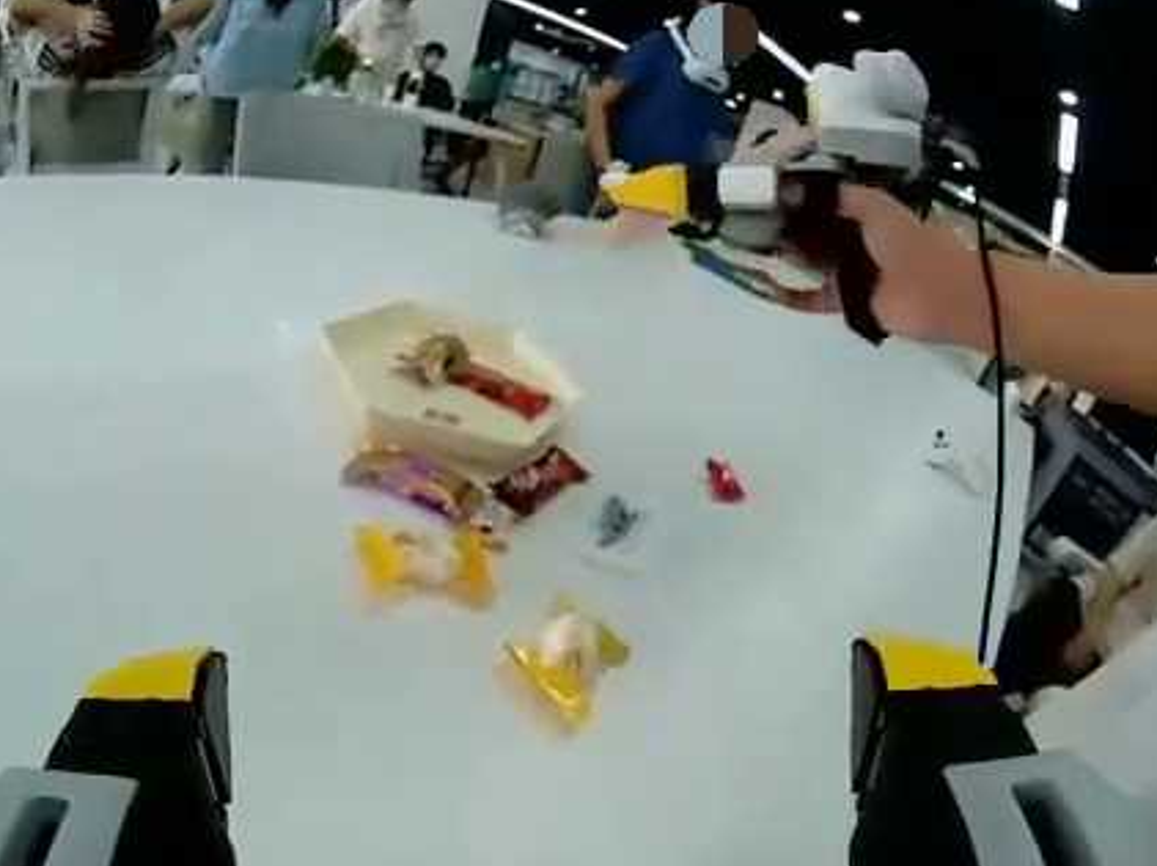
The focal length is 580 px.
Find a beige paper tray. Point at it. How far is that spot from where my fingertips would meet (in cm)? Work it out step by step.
Where the fingertips would meet: at (517, 604), depth ≈ 12.4 cm
Beige paper tray: at (493, 441), depth ≈ 38.6 cm
Forward = object depth - fingertip depth = 38.6 - 12.4 = 26.2 cm
Right of the fingertips ≈ -2.1 cm
Down from the fingertips ≈ -1.0 cm
Distance = √(forward² + right² + down²) = √(26.2² + (-2.1)² + (-1.0)²) = 26.3 cm
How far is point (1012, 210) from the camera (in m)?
4.416
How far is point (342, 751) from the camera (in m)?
0.199
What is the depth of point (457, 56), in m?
5.093
